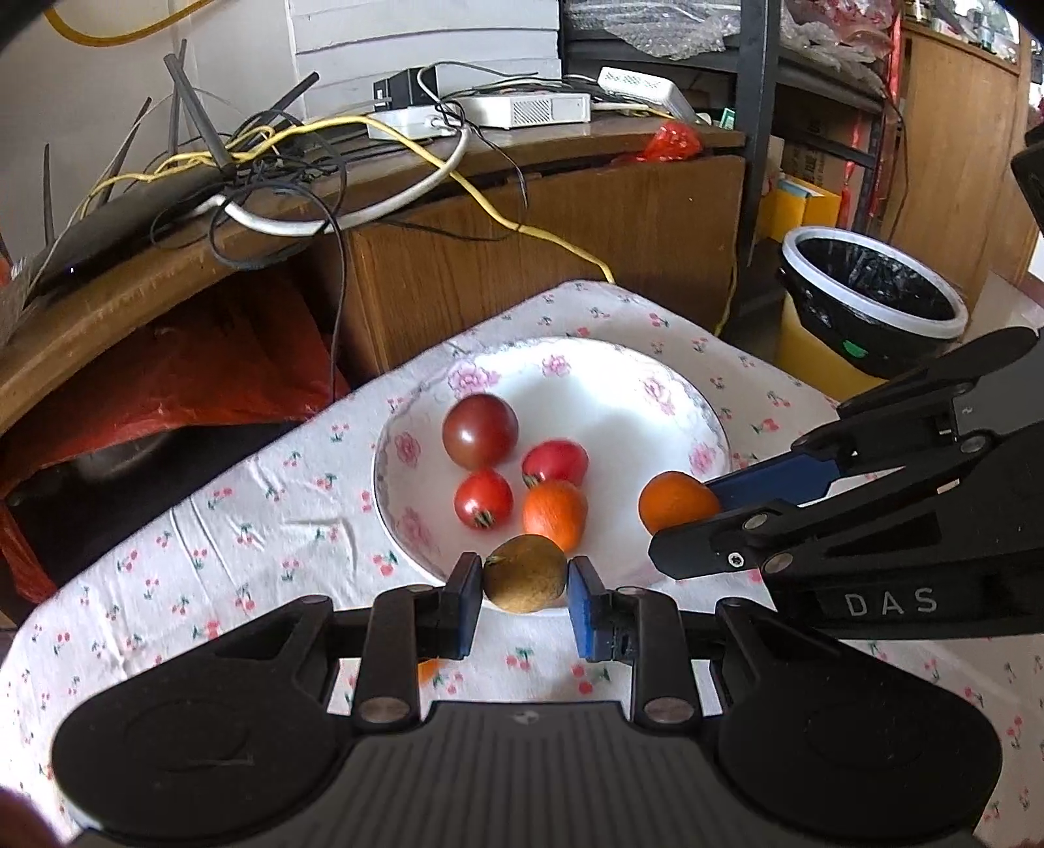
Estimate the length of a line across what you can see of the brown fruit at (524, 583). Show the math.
True span: about 2.6 cm
Edges: (524, 534), (524, 613)
Apparent span = 613 - 534 = 79 px
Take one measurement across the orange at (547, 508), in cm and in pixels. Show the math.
True span: about 2.9 cm
Edges: (525, 497), (585, 526)
Apparent span = sqrt((585 - 525)^2 + (526 - 497)^2) = 67 px
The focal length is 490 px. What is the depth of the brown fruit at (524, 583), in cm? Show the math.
Distance from the camera = focal length * true span / apparent span = 490 * 2.6 / 79 = 16.1 cm
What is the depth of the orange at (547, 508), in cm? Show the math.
Distance from the camera = focal length * true span / apparent span = 490 * 2.9 / 67 = 21.2 cm
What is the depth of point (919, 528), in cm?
6.8
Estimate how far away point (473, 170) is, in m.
0.303
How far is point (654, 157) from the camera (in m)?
0.384
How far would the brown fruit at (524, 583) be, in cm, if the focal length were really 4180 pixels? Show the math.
Distance from the camera = focal length * true span / apparent span = 4180 * 2.6 / 79 = 137.6 cm
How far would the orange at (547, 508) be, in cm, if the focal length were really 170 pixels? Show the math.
Distance from the camera = focal length * true span / apparent span = 170 * 2.9 / 67 = 7.4 cm
